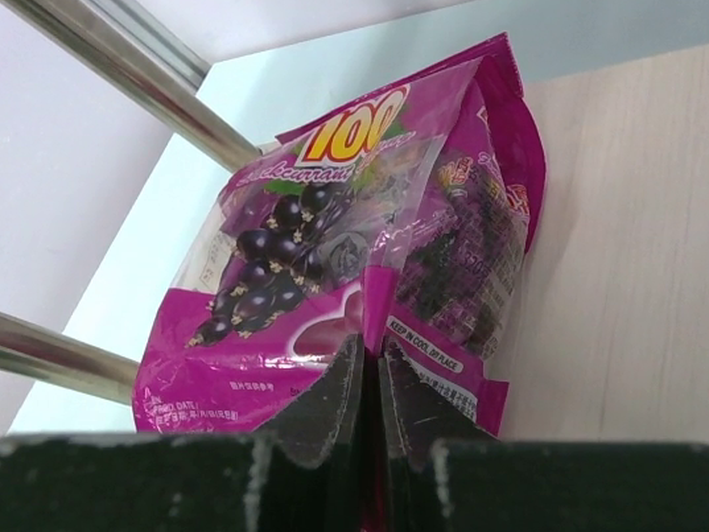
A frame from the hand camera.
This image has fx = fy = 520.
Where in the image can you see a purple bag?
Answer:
329,231
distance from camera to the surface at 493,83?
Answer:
It's about 18.9 centimeters away.
